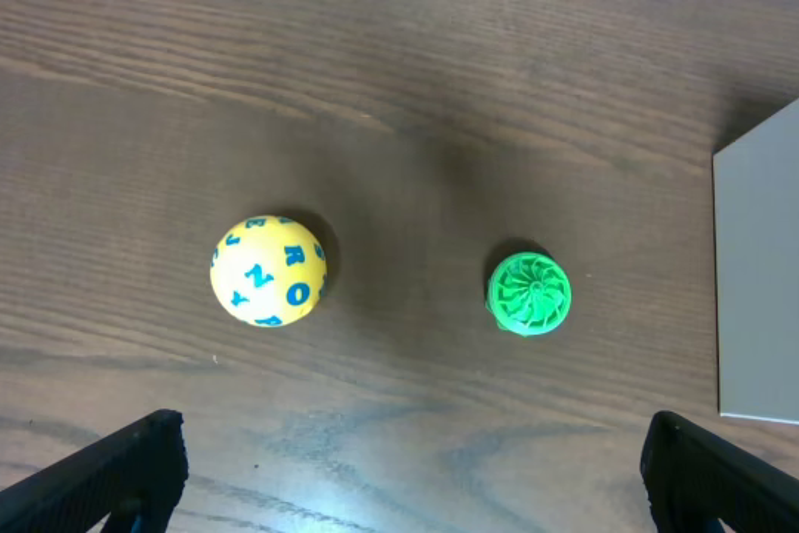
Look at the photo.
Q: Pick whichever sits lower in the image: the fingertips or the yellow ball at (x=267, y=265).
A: The fingertips
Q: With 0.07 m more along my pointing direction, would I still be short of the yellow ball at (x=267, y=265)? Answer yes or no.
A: Yes
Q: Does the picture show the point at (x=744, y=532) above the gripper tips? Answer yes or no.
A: No
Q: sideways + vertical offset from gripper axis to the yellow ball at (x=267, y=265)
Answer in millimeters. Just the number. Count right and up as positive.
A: -74, -40
